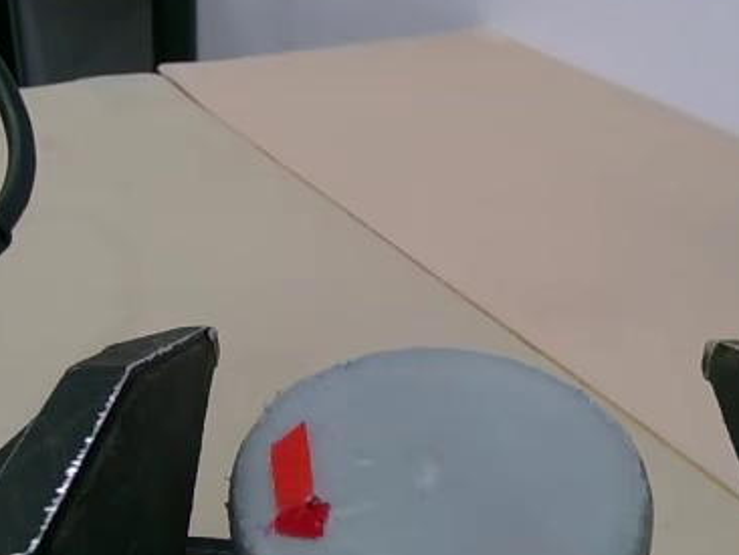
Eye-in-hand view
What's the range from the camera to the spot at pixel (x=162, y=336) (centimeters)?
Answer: Close to 9.5 cm.
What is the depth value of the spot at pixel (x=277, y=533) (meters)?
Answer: Looks like 0.077 m.
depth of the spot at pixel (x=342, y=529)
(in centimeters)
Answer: The camera is 7.6 cm from the spot at pixel (x=342, y=529).
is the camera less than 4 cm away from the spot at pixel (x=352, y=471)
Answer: Nope
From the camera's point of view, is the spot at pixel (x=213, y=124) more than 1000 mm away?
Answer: Nope
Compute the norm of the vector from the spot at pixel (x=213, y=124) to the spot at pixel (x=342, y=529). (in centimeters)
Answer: roughly 54.4 cm
